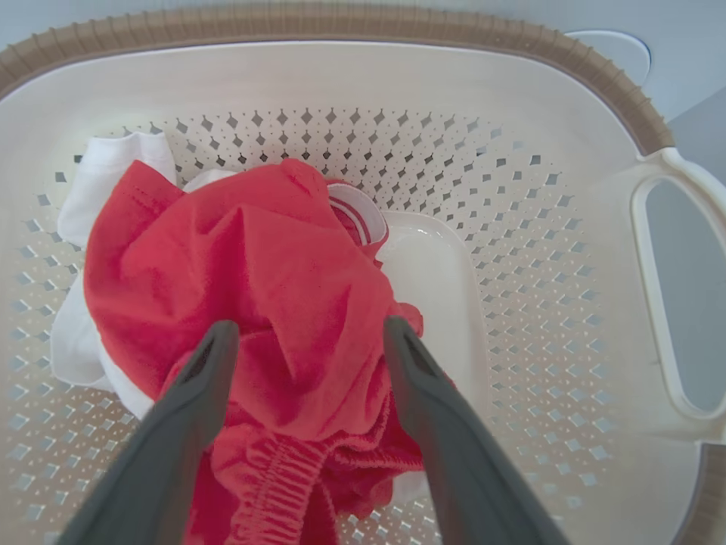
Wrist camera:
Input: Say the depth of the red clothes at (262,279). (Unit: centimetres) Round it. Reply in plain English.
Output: Estimated at 12 centimetres.
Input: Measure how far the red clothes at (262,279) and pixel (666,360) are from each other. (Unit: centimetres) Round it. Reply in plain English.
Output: They're about 16 centimetres apart.
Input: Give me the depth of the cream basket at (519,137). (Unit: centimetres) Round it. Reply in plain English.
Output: I'd say 19 centimetres.
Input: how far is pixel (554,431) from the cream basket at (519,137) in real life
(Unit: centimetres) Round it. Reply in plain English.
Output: The distance is about 15 centimetres.
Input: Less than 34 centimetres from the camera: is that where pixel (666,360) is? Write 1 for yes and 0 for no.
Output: 1
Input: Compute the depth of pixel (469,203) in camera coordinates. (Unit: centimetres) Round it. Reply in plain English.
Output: Around 24 centimetres.
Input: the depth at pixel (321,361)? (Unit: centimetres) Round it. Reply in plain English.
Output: It's about 12 centimetres away.
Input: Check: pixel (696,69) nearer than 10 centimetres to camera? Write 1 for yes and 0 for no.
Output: 0
